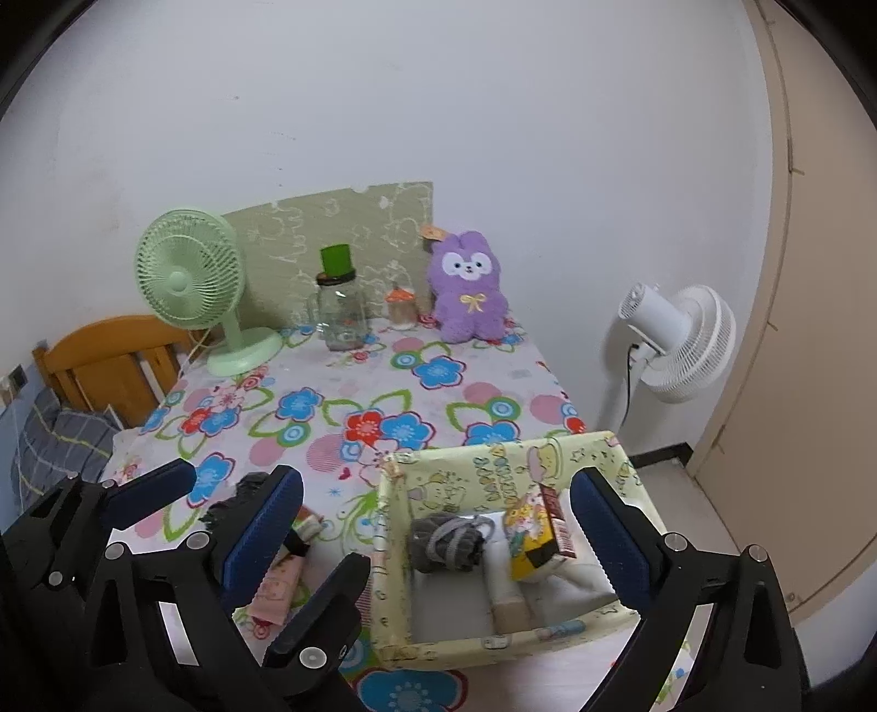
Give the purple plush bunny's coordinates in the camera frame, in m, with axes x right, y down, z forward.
(0.051, -0.193, 0.586)
